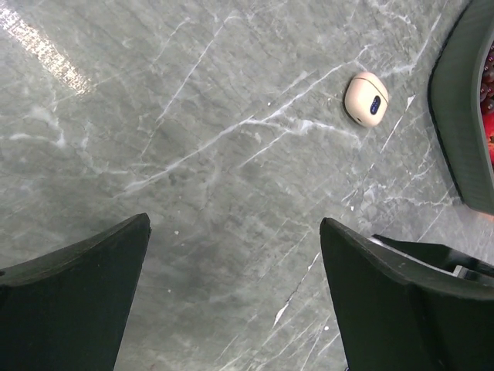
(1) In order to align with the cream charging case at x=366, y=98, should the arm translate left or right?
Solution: Right
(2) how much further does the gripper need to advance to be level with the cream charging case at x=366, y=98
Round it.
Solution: 0.17 meters
